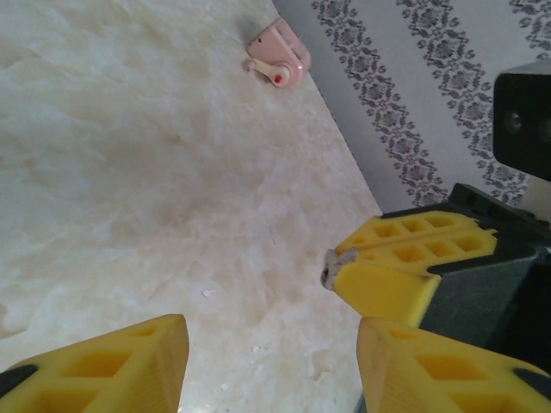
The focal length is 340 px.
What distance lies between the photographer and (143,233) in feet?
0.912

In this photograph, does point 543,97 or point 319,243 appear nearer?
point 543,97

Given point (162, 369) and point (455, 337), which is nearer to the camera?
point (162, 369)

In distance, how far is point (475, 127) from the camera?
1.926 ft

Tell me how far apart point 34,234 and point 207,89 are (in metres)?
0.255

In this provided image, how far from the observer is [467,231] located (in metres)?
0.138

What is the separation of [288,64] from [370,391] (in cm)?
47.3

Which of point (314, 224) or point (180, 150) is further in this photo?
point (314, 224)

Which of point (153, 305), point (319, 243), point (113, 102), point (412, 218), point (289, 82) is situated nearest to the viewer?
point (412, 218)

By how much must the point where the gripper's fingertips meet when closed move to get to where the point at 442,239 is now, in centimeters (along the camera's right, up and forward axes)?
(6.8, 2.2, 4.1)

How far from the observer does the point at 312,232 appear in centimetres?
45.4

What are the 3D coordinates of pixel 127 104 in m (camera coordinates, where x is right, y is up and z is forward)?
(-0.131, 0.097, 0.311)

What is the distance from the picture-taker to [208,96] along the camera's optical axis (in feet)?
1.309

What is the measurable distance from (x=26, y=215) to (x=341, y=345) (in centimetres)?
35.2

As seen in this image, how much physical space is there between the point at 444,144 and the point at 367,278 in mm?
588

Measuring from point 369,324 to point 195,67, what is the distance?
0.387 metres

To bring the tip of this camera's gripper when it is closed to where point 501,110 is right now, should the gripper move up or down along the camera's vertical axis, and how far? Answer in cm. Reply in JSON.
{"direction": "up", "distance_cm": 7.7}

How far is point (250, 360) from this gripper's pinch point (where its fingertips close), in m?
0.240

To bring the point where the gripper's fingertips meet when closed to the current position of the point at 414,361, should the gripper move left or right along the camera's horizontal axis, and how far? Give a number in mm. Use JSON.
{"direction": "right", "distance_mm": 28}

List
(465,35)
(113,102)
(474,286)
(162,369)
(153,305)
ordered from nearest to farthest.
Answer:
(162,369)
(474,286)
(153,305)
(113,102)
(465,35)

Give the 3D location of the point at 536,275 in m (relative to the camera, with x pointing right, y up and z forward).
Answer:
(0.103, -0.026, 0.129)

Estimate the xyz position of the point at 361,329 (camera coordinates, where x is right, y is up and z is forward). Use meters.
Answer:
(0.024, -0.032, 0.091)

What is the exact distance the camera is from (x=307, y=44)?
0.698 metres

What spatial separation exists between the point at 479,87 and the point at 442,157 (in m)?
0.131

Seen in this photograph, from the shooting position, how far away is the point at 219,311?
0.995ft

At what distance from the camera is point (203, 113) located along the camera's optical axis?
382mm

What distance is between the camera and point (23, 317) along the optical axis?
0.661 ft
